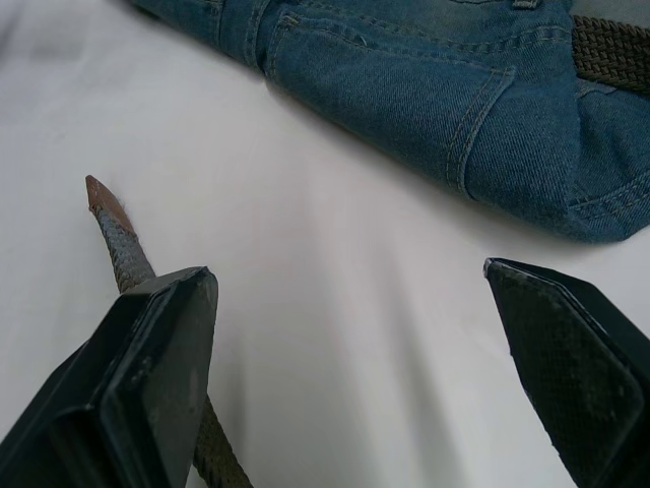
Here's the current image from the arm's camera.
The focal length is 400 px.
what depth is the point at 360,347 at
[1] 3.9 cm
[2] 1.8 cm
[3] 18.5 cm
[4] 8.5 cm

3

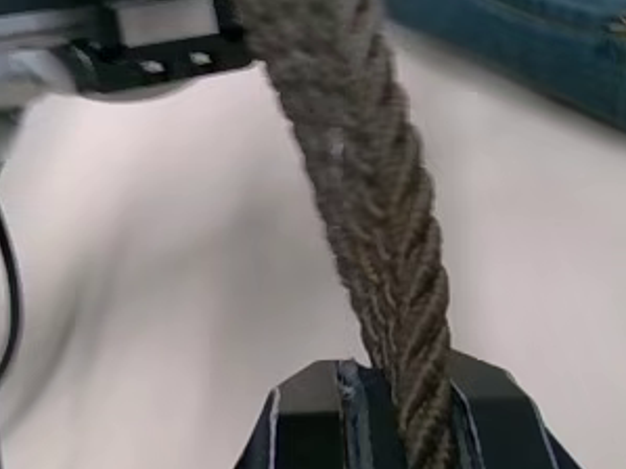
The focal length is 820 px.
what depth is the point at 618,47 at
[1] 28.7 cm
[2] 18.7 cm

1

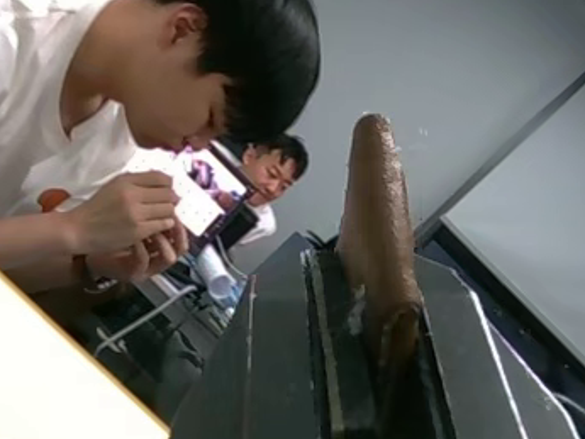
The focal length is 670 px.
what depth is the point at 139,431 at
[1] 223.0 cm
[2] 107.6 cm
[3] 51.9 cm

3

